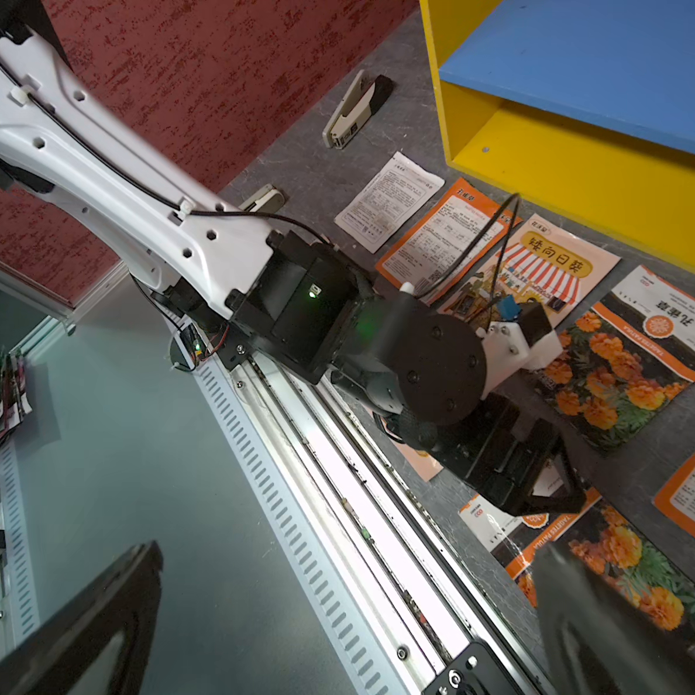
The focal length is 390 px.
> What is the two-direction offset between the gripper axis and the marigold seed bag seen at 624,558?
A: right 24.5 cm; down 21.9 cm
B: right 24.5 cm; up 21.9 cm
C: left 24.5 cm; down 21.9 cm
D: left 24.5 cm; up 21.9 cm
A
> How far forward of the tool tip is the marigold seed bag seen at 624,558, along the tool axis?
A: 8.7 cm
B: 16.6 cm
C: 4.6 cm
B
